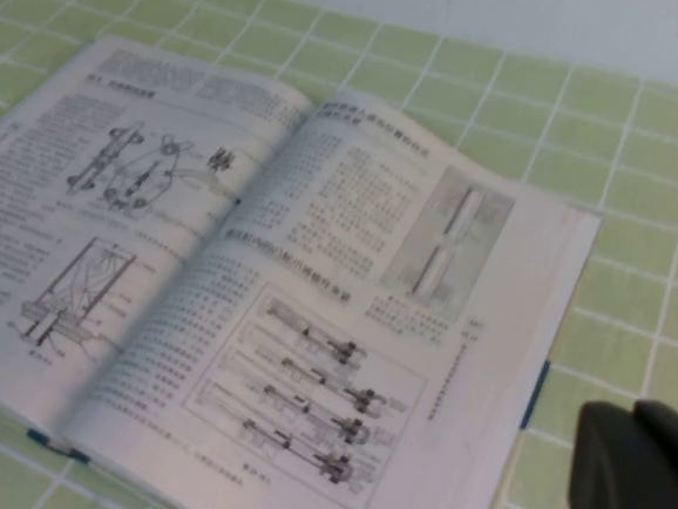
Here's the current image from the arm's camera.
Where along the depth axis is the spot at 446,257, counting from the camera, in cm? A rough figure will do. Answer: 45cm.
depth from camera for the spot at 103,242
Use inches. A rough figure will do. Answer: 16in.
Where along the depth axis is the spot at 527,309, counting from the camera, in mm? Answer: 444mm.
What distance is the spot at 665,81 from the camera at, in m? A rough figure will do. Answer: 0.57m.
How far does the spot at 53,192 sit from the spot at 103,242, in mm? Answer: 52mm.
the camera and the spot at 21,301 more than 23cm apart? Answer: Yes.
